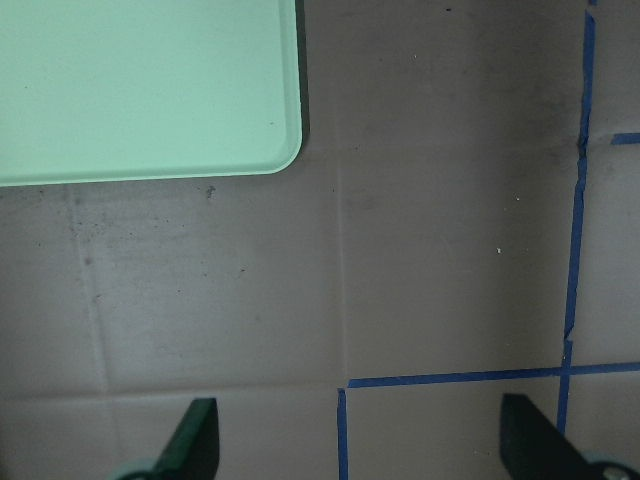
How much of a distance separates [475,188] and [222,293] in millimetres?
265

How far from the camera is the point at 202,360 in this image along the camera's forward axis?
0.472m

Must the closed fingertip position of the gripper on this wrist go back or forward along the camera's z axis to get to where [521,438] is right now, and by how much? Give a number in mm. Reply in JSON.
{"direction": "back", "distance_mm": 31}

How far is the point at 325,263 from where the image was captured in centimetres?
45.4

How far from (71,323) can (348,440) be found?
1.017 feet

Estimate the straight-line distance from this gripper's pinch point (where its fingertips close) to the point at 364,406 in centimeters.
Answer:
35.3

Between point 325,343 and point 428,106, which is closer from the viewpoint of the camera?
point 428,106

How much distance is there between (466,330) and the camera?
18.72 inches

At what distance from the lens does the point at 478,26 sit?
409 millimetres

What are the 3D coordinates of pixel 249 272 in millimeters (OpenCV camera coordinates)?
(-70, 30, 453)

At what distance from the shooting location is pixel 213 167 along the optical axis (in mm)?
428

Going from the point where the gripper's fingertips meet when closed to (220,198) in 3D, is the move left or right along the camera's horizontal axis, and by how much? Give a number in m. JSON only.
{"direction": "left", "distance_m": 0.107}

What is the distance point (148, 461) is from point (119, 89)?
380 mm

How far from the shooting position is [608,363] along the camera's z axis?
19.31 inches

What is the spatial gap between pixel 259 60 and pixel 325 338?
27.2 cm

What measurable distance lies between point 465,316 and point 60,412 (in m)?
0.430

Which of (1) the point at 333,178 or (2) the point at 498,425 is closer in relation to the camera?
(1) the point at 333,178

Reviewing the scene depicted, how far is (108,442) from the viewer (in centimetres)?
49.0

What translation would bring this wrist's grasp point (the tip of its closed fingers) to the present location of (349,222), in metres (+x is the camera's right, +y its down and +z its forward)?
(0.015, -0.076, 0.285)

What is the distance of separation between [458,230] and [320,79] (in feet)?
0.633

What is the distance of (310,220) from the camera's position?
0.443 meters

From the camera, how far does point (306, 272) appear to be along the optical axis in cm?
45.5

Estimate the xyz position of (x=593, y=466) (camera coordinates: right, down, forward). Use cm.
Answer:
(6.3, 5.2, 10.6)

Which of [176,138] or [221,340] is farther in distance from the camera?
[221,340]

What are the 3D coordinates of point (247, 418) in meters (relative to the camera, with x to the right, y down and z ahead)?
(-0.078, 0.187, 0.489)
